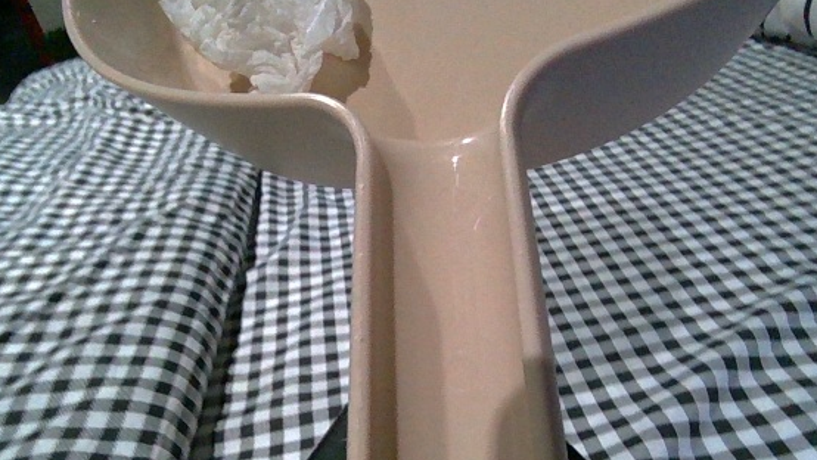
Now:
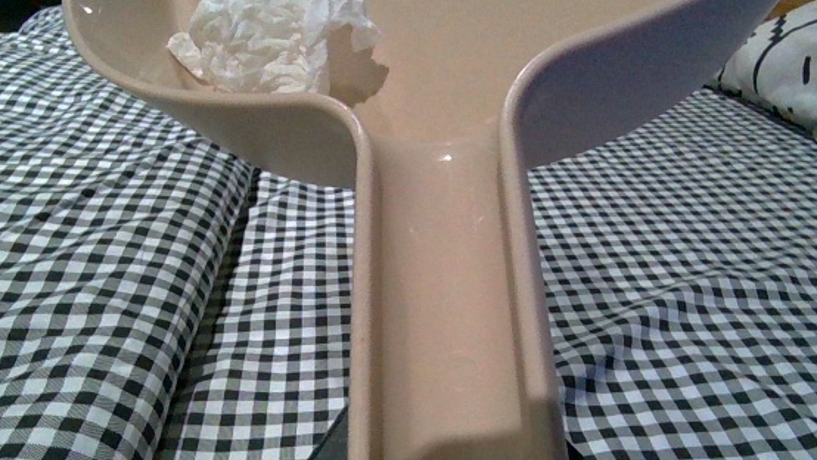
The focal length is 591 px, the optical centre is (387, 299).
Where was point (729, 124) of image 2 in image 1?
[782, 77]
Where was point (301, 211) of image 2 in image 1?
[305, 265]
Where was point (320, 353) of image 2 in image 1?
hidden
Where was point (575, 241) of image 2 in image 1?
[624, 257]
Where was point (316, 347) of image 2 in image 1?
hidden
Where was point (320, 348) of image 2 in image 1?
hidden
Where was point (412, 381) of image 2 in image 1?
moved
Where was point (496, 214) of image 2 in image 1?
moved
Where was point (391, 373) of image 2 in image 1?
moved
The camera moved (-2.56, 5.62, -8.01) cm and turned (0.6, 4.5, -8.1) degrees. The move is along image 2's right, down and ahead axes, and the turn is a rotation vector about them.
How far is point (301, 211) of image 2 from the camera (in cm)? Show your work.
In image 1: (305, 265)
Lens distortion: small
Without the rotation = (305, 265) rotated by (-0.6, -4.5, 8.1) degrees = (263, 256)
Disparity in y = 256 - 211 = 45 px
Pixels from centre = 256 - 299 = -43 px
Depth = (focal length · move down - pixels from centre · move ahead) / disparity = (591 · 5.62 - (-43) · (-8.01)) / 45 = (3321.42 - 344.43) / 45 = 2976.99 / 45 = 66.2 cm
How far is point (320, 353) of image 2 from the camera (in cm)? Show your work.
In image 1: hidden, so can't triangulate
Depth ≈ 46.0 cm
